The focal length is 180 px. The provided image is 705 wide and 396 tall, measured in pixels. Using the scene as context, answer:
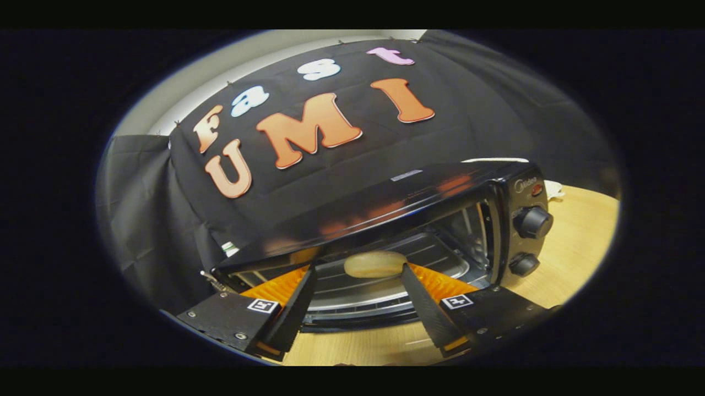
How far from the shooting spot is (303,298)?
0.106 m

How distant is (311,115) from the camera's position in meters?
0.657

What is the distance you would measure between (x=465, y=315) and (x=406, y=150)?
0.728 metres

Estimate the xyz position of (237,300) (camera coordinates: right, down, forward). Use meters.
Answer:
(-0.065, 0.059, 0.068)

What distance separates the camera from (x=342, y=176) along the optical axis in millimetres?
737

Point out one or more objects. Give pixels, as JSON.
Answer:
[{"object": "black toaster oven", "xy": [419, 190]}, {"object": "wire rack", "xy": [380, 291]}, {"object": "pale round bun", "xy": [375, 264]}, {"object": "wooden table", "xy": [578, 247]}]

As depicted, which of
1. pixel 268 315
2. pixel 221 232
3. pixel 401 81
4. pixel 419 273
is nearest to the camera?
pixel 268 315

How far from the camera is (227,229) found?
84.6 centimetres

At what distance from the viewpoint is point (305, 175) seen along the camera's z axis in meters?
0.740

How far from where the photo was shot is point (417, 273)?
0.124 m

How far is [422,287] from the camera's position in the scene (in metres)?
0.099

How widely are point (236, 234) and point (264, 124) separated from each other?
69.4cm

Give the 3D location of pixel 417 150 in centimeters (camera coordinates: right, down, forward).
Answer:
(25.2, -26.1, 69.1)

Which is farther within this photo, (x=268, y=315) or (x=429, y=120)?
(x=429, y=120)

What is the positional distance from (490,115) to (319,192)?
3.131 feet

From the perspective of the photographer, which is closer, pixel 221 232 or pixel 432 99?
pixel 432 99

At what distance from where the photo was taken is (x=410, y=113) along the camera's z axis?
641 mm

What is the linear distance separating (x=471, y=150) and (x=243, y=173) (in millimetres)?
1097
